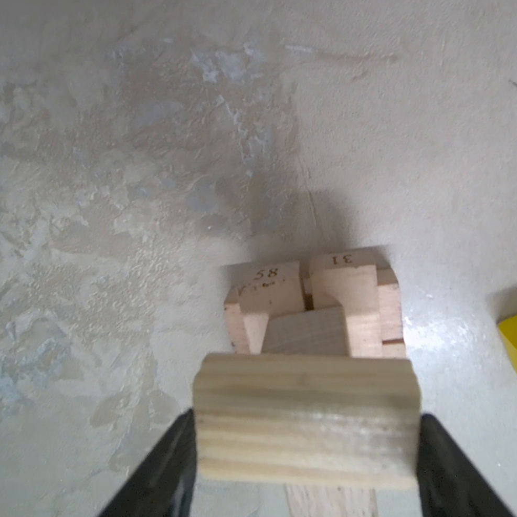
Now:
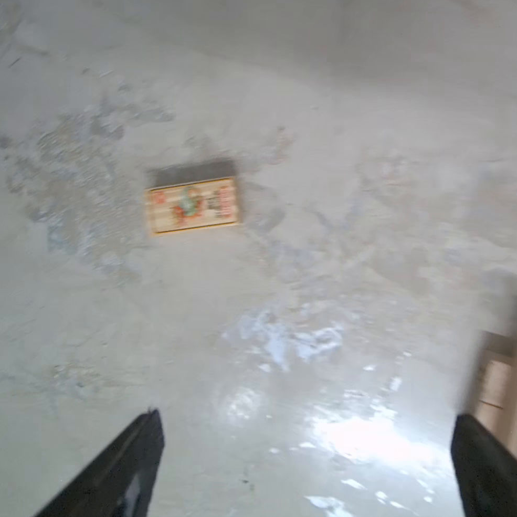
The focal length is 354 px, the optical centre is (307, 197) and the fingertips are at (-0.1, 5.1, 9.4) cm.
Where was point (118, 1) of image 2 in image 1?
out of view
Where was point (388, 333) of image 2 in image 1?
[116, 317]
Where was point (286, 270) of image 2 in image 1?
out of view
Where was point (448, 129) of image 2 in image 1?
[48, 14]
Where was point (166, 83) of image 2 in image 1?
out of view
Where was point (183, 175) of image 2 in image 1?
out of view
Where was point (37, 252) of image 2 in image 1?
out of view
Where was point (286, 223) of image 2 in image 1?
out of view
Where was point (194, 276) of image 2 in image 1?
out of view
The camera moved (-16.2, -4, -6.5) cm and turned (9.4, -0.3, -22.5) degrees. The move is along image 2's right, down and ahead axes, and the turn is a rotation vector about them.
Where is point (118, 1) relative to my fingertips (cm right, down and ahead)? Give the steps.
Match in image 1: out of view, so can't triangulate
Estimated depth ≈ 23.8 cm
Right of the camera ≈ -12.7 cm
Down from the camera ≈ -12.3 cm
From the fingertips = (right, down, depth) - fingertips = (-12.7, -12.3, 23.8) - (-0.1, 5.1, 9.4) = (-12.6, -17.4, 14.4) cm
Between the fingers? no
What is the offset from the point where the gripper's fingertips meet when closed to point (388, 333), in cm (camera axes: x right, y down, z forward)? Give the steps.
Match in image 1: (116, 317)
Lens distortion: small
Corrected for the turn = (116, 317) rotated by (-9.4, 0.3, 22.5) degrees = (64, 295)
Disparity in x = 64 - 388 = -324 px
Pixels from centre = 64 - 307 = -243 px
Depth = (focal length * move right - pixels from centre * move ahead) / disparity = (354 * (-16.2) - (-243) * (-6.5)) / (-324) = (-5734.8 - 1579.5) / (-324) = -7314.3 / (-324) = 22.6 cm
Right of the camera ≈ 5.2 cm
Down from the camera ≈ 8.1 cm
From the fingertips = (right, down, depth) - fingertips = (5.2, 8.1, 22.6) - (-0.1, 5.1, 9.4) = (5.3, 3.0, 13.2) cm
Between the fingers? no
